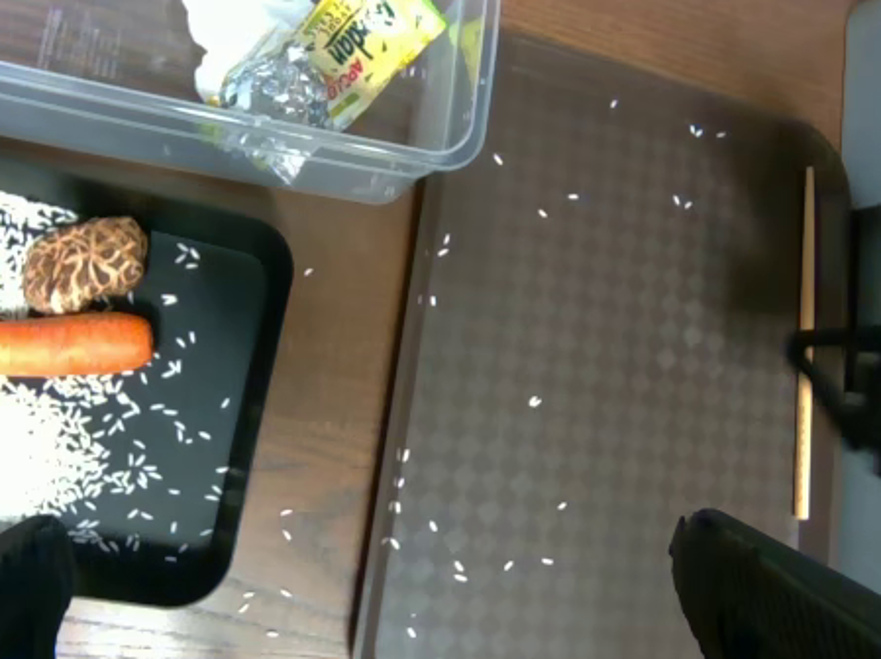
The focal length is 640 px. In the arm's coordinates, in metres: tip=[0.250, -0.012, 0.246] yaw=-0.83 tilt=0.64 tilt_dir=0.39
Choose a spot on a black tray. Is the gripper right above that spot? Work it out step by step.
Black tray: pixel (236, 459)
Going straight down, the gripper lands at: (257, 447)
Offset right in the image ≈ -0.010 m
Offset up in the image ≈ -0.007 m
Image right, in the arm's axes = (cos(yaw), sin(yaw)) = (cos(-0.83), sin(-0.83)) = (0.675, -0.738)
Image up, in the arm's axes = (-sin(yaw), cos(yaw)) = (0.738, 0.675)
Move = offset right × image right + offset up × image up = -0.010 × (0.675, -0.738) + (-0.007) × (0.738, 0.675) = (-0.012, 0.003) m
New position = tip + move = (0.250, -0.012) + (-0.012, 0.003) = (0.238, -0.009) m
Length of the move = √((-0.012)² + 0.003²) = 0.012 m
Lined up (within 0.02 m)? 0.012 < 0.02, so yes
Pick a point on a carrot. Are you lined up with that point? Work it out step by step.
Carrot: pixel (0, 346)
Going straight down, the gripper lands at: (257, 447)
Offset right in the image ≈ -0.121 m
Offset up in the image ≈ 0.047 m
Image right, in the arm's axes = (cos(yaw), sin(yaw)) = (cos(-0.83), sin(-0.83)) = (0.675, -0.738)
Image up, in the arm's axes = (-sin(yaw), cos(yaw)) = (0.738, 0.675)
Move = offset right × image right + offset up × image up = -0.121 × (0.675, -0.738) + 0.047 × (0.738, 0.675) = (-0.047, 0.121) m
New position = tip + move = (0.250, -0.012) + (-0.047, 0.121) = (0.203, 0.109) m
Length of the move = √((-0.047)² + 0.121²) = 0.130 m
Lined up (within 0.02 m)? 0.130 ≥ 0.02, so no
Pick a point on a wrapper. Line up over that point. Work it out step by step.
Wrapper: pixel (258, 65)
Going straight down, the gripper lands at: (257, 447)
Offset right in the image ≈ -0.009 m
Offset up in the image ≈ 0.189 m
Image right, in the arm's axes = (cos(yaw), sin(yaw)) = (cos(-0.83), sin(-0.83)) = (0.675, -0.738)
Image up, in the arm's axes = (-sin(yaw), cos(yaw)) = (0.738, 0.675)
Move = offset right × image right + offset up × image up = -0.009 × (0.675, -0.738) + 0.189 × (0.738, 0.675) = (0.133, 0.134) m
New position = tip + move = (0.250, -0.012) + (0.133, 0.134) = (0.383, 0.122) m
Length of the move = √(0.133² + 0.134²) = 0.189 m
Already lined up (within 0.02 m)? 0.189 ≥ 0.02, so no
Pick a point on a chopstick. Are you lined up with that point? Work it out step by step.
Chopstick: pixel (807, 301)
Going straight down, the gripper lands at: (257, 447)
Offset right in the image ≈ 0.358 m
Offset up in the image ≈ 0.094 m
Image right, in the arm's axes = (cos(yaw), sin(yaw)) = (cos(-0.83), sin(-0.83)) = (0.675, -0.738)
Image up, in the arm's axes = (-sin(yaw), cos(yaw)) = (0.738, 0.675)
Move = offset right × image right + offset up × image up = 0.358 × (0.675, -0.738) + 0.094 × (0.738, 0.675) = (0.311, -0.201) m
New position = tip + move = (0.250, -0.012) + (0.311, -0.201) = (0.561, -0.213) m
Length of the move = √(0.311² + (-0.201)²) = 0.370 m
Lined up (within 0.02 m)? 0.370 ≥ 0.02, so no
